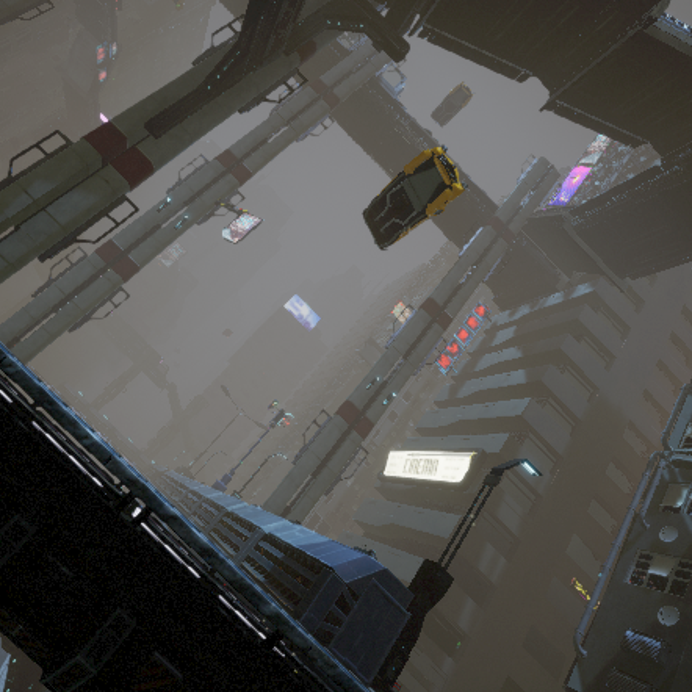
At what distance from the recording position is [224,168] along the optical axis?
28491 mm

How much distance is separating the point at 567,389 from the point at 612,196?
12592mm

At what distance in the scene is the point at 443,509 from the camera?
34.0m

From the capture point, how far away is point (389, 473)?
39.8 metres

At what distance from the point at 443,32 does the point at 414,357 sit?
1758 centimetres

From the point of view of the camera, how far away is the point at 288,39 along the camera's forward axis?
60.4ft

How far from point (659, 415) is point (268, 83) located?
35695mm

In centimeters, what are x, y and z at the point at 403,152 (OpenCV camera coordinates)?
(429, -1517, 3843)

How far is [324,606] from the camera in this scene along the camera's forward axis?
35.4ft

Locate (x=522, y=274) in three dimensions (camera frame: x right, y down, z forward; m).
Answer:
(13.73, -5.83, 40.76)

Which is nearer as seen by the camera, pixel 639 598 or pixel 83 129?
pixel 639 598

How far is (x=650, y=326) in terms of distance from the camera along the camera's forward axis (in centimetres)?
3936

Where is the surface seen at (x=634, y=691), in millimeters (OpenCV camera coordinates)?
(8146, 9788, 16012)

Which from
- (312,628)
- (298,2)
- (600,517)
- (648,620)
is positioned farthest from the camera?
(600,517)

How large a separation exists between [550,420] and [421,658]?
15779mm

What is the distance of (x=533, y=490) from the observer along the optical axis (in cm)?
3240

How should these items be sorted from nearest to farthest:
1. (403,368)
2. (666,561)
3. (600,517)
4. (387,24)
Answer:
1. (666,561)
2. (387,24)
3. (403,368)
4. (600,517)

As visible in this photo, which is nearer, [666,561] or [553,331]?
[666,561]

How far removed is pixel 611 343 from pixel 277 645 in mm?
37420

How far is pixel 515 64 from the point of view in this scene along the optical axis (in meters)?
22.6

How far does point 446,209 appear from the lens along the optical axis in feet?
132

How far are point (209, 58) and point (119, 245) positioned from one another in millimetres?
11676

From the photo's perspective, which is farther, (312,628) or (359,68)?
(359,68)
